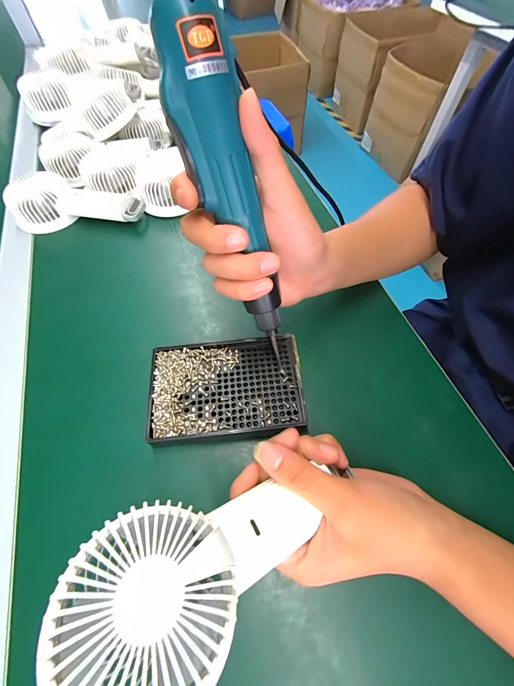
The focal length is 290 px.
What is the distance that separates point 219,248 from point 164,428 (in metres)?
0.158

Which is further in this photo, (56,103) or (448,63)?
(448,63)

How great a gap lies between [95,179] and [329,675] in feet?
1.825

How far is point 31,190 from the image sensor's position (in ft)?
1.227

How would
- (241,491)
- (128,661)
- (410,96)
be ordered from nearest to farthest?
(128,661) < (241,491) < (410,96)

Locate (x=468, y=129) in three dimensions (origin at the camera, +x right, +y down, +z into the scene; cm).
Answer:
(18.5, -18.7, 24.8)

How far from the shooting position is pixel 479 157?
0.247 meters

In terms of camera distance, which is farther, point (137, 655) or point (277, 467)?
point (277, 467)

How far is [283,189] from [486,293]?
260 millimetres

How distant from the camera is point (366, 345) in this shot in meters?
0.300

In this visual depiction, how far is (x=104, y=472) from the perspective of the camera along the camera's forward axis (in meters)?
0.243

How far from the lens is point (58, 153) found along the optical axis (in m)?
0.418

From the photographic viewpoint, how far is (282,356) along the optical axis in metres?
0.285

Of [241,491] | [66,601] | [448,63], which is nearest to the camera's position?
[66,601]

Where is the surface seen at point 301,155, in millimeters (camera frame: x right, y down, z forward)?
(269, -1120, 1703)

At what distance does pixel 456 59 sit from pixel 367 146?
1.958 feet

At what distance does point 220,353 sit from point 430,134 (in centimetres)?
122.5

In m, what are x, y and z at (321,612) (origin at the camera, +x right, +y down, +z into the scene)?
(0.045, 0.186, 0.204)

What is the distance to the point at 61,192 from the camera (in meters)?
0.378

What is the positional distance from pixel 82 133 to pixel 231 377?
1.494ft

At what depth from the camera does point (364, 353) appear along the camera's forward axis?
0.295m

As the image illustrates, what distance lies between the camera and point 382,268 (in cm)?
30.8
